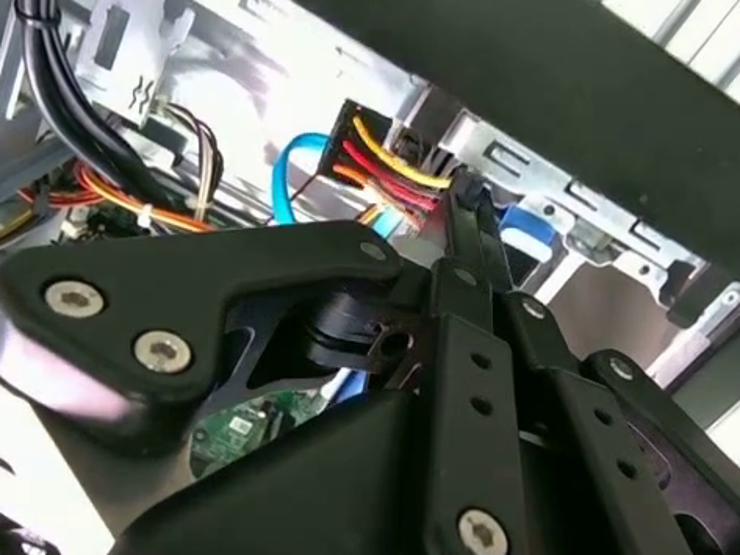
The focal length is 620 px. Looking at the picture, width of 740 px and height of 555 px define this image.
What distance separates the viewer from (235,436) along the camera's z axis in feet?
1.40

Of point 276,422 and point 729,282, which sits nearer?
point 729,282

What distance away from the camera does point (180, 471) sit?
0.07m

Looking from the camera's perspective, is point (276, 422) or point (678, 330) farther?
point (276, 422)

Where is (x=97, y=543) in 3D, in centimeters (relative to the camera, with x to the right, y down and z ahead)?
(-2.8, 2.8, 6.7)

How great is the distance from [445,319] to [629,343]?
0.499 feet

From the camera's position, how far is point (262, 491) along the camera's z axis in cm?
6.7

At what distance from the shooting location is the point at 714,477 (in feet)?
0.31

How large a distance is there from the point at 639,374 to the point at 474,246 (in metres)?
0.05

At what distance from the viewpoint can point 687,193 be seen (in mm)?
152

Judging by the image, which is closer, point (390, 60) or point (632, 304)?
point (390, 60)

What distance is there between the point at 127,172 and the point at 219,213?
0.11 m

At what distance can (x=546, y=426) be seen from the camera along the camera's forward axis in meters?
0.10

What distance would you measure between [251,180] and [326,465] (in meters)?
0.29

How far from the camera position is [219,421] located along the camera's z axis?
16.59 inches

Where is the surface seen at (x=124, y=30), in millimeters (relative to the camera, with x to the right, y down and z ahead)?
(-100, -101, 259)

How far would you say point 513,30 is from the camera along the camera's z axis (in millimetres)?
139
